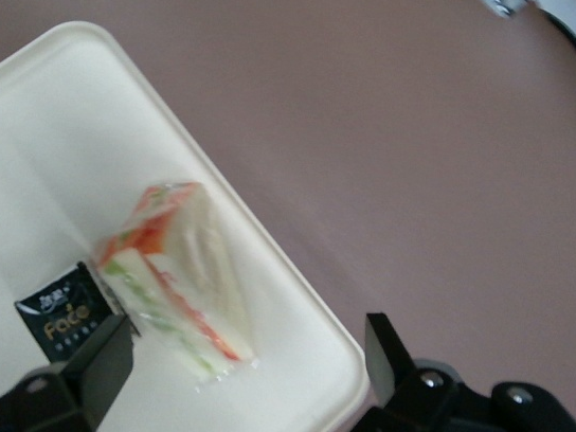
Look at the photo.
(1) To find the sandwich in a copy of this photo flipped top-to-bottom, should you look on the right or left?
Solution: Left
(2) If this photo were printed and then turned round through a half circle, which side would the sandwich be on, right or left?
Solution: Right
